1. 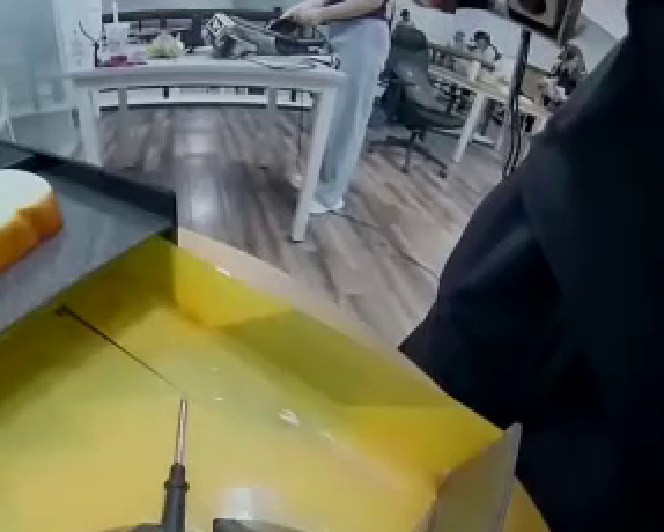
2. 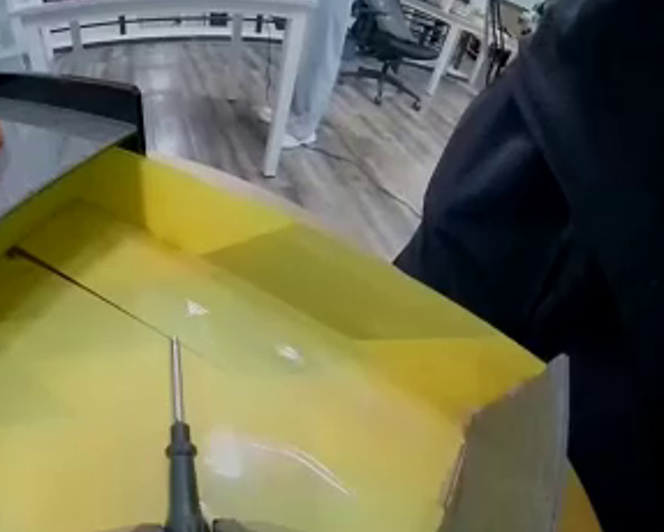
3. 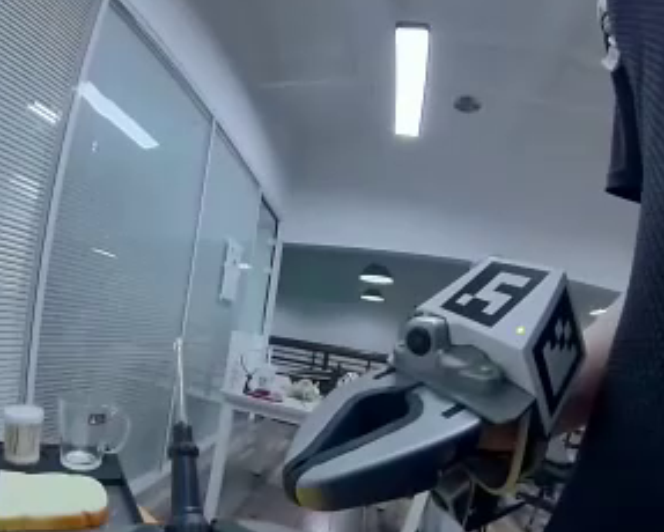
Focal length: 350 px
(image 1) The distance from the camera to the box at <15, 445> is 10cm.
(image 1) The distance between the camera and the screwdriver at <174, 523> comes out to 10cm.
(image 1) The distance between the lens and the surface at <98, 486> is 10cm.
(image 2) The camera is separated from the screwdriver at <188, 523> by 9cm.
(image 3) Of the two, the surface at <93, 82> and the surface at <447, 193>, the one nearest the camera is the surface at <93, 82>.
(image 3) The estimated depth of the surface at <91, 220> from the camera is 112cm.
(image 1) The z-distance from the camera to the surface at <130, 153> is 204cm.
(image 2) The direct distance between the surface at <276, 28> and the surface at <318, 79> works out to 173cm.
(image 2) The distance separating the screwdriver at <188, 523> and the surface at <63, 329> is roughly 10cm.
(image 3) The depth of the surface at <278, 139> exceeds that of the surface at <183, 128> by 181cm.
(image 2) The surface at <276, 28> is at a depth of 275cm.
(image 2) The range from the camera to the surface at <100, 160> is 14cm.
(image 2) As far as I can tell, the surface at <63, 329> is 11cm from the camera.
